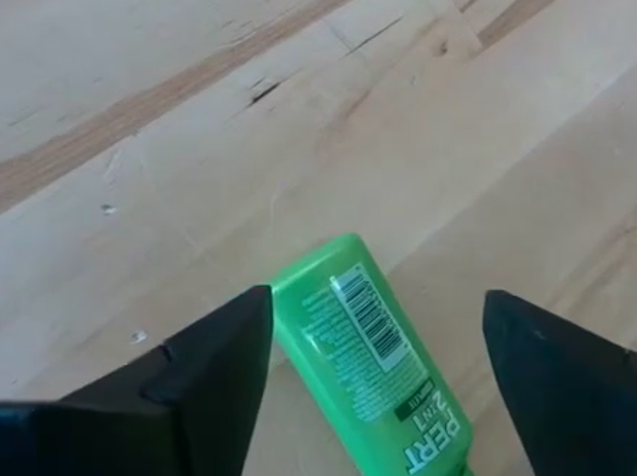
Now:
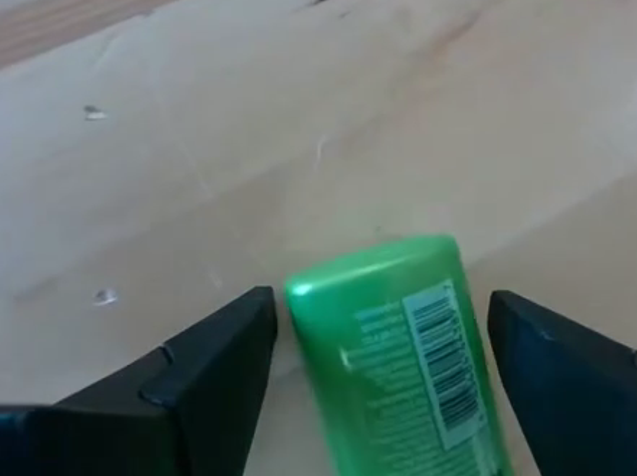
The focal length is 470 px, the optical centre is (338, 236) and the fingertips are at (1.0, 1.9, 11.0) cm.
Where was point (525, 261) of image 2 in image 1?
[429, 258]
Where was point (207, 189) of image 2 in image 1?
[197, 246]
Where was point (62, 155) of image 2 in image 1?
[91, 242]
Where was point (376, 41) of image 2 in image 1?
[298, 122]
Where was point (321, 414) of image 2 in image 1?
[300, 383]
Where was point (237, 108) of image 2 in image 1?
[209, 186]
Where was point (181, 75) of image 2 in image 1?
[165, 171]
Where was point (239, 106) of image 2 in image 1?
[210, 184]
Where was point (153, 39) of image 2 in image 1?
[144, 150]
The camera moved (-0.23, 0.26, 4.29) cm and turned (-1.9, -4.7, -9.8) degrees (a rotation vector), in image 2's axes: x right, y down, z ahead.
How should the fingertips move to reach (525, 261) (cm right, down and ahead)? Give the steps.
In image 1: (429, 258)
Lens distortion: small
Corrected for the turn = (429, 258) rotated by (1.9, 4.7, 9.8) degrees = (466, 261)
Parallax in x = 466 - 525 = -59 px
Pixels from centre = 466 - 338 = 128 px
Depth = (focal length * move right - pixels from centre * move ahead) / parallax = (470 * (-0.23) - 128 * 4.29) / (-59) = (-108.1 - 549.12) / (-59) = -657.22 / (-59) = 11.1 cm
Right of the camera = (x - centre x) * depth / focal length = (525 - 338) * 11.1 / 470 = 4.4 cm
Down from the camera = (y - centre y) * depth / focal length = (261 - 236) * 11.1 / 470 = 0.6 cm
Offset = (right, down, depth) - fingertips = (4.4, 0.6, 11.1) - (1.0, 1.9, 11.0) = (3.4, -1.3, 0.1) cm
Between the fingers? maybe
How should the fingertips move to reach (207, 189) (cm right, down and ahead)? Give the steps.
In image 1: (197, 246)
Lens distortion: small
Corrected for the turn = (197, 246) rotated by (1.9, 4.7, 9.8) degrees = (240, 210)
Parallax in x = 240 - 207 = 33 px
Pixels from centre = 240 - 338 = -98 px
Depth = (focal length * move right - pixels from centre * move ahead) / parallax = (470 * (-0.23) - (-98) * 4.29) / 33 = (-108.1 - (-420.42)) / 33 = 312.32 / 33 = 9.5 cm
Right of the camera = (x - centre x) * depth / focal length = (207 - 338) * 9.5 / 470 = -2.6 cm
Down from the camera = (y - centre y) * depth / focal length = (189 - 236) * 9.5 / 470 = -0.9 cm
Offset = (right, down, depth) - fingertips = (-2.6, -0.9, 9.5) - (1.0, 1.9, 11.0) = (-3.6, -2.8, -1.5) cm
Between the fingers? no
